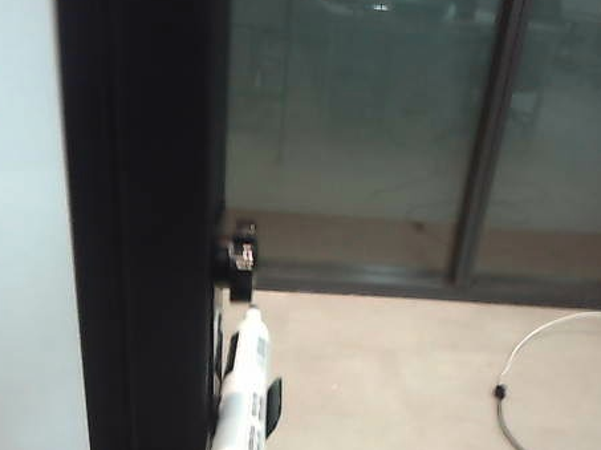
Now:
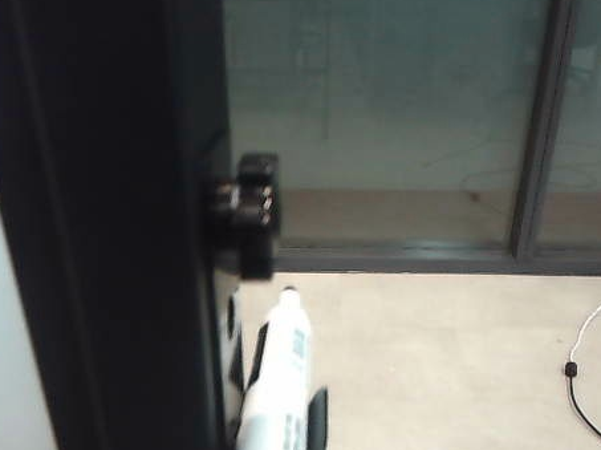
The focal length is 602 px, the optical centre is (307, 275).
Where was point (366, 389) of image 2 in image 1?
[309, 404]
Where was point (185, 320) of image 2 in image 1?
[197, 321]
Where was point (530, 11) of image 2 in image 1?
[476, 57]
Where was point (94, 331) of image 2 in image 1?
[137, 326]
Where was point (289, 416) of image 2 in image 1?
[255, 394]
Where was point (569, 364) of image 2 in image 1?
[499, 387]
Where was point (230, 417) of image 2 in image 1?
[216, 390]
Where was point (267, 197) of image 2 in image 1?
[250, 249]
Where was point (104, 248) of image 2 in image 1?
[151, 274]
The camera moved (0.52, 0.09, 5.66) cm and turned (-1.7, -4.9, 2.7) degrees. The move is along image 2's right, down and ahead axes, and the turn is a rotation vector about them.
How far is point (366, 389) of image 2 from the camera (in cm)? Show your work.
Match in image 1: (309, 404)
Lens distortion: small
Corrected for the turn = (309, 404) rotated by (1.7, 4.9, -2.7) degrees = (366, 384)
Parallax in y = 384 - 389 = -5 px, too small to triangulate
Depth ≈ 141.0 cm
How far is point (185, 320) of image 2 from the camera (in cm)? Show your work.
Match in image 1: (197, 321)
Lens distortion: small
Corrected for the turn = (197, 321) rotated by (1.7, 4.9, -2.7) degrees = (251, 306)
Parallax in x = 251 - 185 = 66 px
Pixels from centre = 251 - 307 = -56 px
Depth = (focal length × move right - pixels from centre × move ahead) / parallax = (602 × 0.52 - (-56) × 5.66) / 66 = (313.04 - (-316.96)) / 66 = 630 / 66 = 9.5 cm
